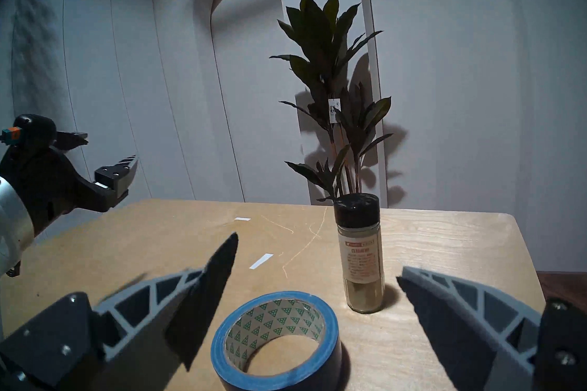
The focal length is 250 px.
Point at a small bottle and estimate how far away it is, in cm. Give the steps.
Location: (357, 211)
Endpoints: (340, 254), (381, 250)
Apparent size = √((381 - 340)² + (254 - 250)²) = 41 px
True size ≈ 3.8 cm
Depth = focal length × true size / apparent size = 250 × 3.8 / 41 = 23.2 cm
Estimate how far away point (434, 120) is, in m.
1.461
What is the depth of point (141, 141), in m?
1.860
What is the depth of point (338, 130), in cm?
144.8
